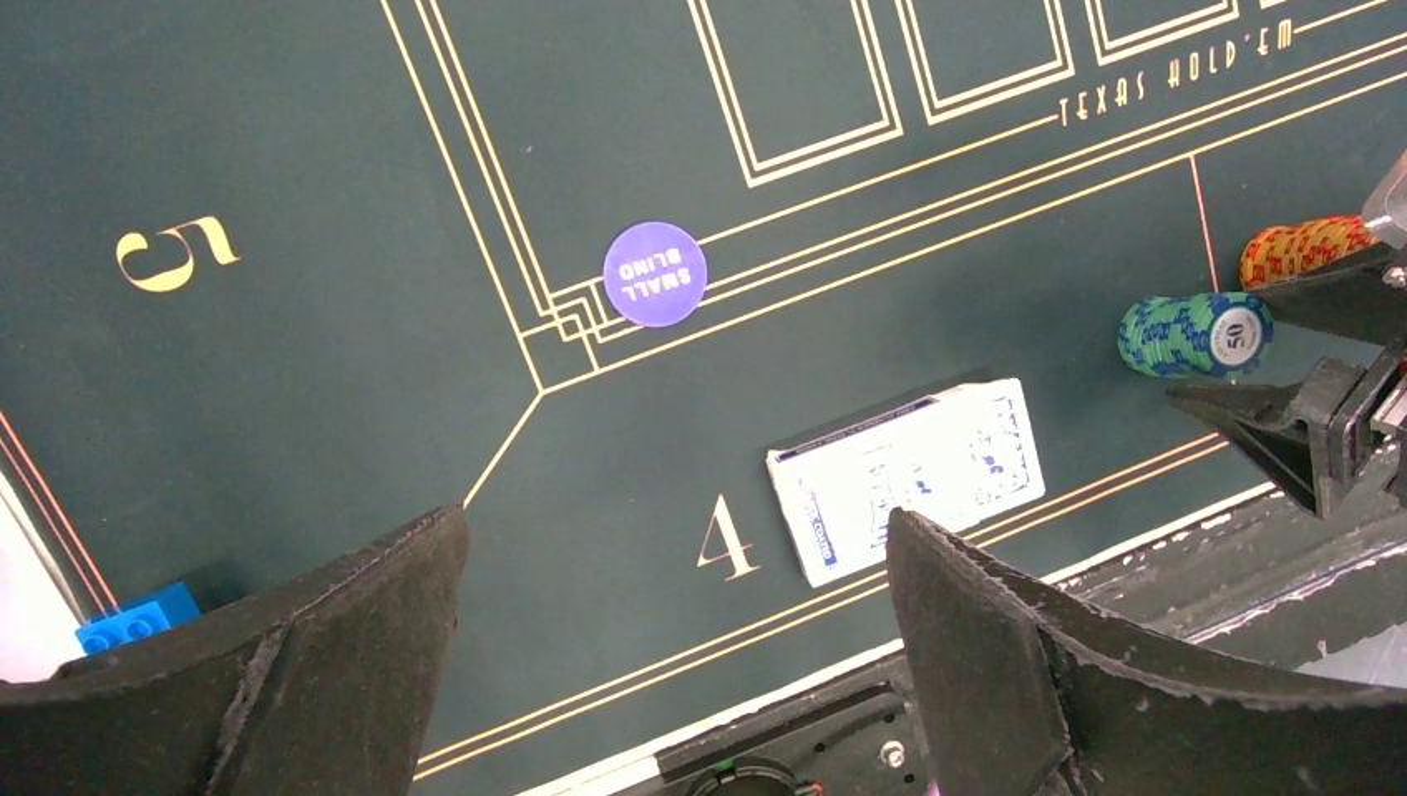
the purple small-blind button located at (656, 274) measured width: 4.8 cm
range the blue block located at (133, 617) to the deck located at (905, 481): 33.4 cm
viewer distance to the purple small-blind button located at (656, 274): 32.6 cm
